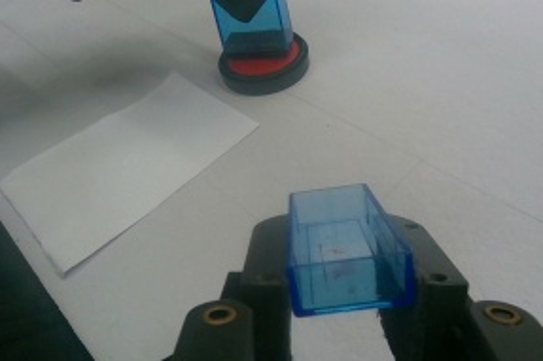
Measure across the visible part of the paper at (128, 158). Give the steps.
Actual size ≈ 15.0 cm
Endpoints: (30, 227), (215, 99)
Size in pixels = sqrt((215 - 30)^2 + (227 - 99)^2) = 225 px
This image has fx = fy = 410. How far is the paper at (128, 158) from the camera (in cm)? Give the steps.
Distance = focal length * actual size / size in pixels = 410 * 15.0 / 225 = 27.3 cm
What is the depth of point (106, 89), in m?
0.334
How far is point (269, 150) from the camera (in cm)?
26.5
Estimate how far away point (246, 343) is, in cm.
6.4
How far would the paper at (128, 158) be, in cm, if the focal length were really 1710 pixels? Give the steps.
Distance = focal length * actual size / size in pixels = 1710 * 15.0 / 225 = 114.0 cm
